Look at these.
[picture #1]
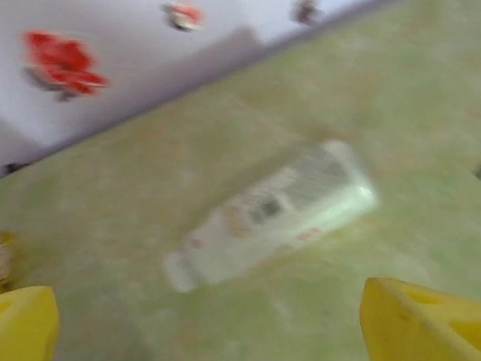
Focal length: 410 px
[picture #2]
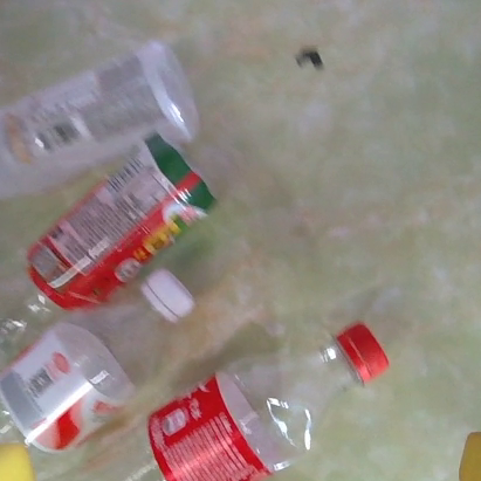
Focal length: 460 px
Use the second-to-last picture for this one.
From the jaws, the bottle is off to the right as seen in the photo.
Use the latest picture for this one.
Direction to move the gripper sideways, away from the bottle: right.
